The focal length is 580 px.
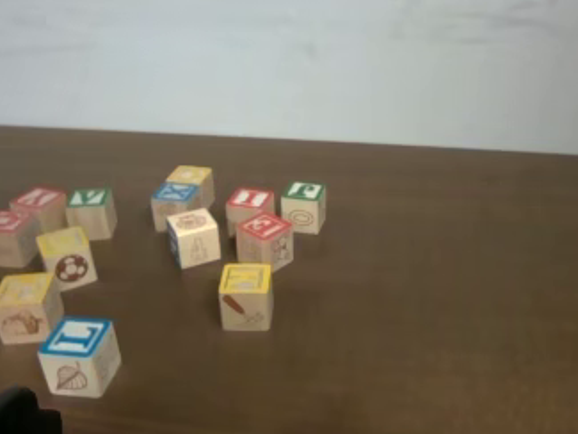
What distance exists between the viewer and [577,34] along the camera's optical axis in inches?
21.17

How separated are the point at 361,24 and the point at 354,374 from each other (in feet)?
1.206

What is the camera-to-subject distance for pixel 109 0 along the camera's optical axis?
59.5 centimetres

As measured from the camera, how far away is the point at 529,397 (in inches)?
12.36

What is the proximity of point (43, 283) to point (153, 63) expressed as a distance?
0.328 meters

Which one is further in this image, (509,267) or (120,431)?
(509,267)

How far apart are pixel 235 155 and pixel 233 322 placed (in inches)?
10.80

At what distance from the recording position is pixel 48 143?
64.1cm

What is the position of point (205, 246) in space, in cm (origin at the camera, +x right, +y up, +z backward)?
(-6.0, -2.1, -42.7)

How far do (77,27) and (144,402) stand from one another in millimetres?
443

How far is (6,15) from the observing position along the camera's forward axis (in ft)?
2.036

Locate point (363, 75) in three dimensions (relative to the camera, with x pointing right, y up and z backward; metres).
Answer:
(0.078, 0.146, -0.592)

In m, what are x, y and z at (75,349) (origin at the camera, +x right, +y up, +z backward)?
(-0.113, -0.070, -0.314)

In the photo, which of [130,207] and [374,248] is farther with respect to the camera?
[130,207]

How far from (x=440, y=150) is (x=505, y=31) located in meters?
0.136

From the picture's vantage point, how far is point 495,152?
604 millimetres

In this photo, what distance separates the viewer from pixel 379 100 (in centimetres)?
60.2

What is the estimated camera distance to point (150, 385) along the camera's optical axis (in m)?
0.331

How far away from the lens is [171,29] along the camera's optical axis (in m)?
0.600

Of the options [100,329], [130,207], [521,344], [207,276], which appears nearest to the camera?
[100,329]

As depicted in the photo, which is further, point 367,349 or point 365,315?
point 365,315

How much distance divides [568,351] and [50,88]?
0.580 meters

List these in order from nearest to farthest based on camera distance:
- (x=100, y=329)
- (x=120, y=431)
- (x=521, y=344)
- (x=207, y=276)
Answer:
(x=120, y=431) → (x=100, y=329) → (x=521, y=344) → (x=207, y=276)
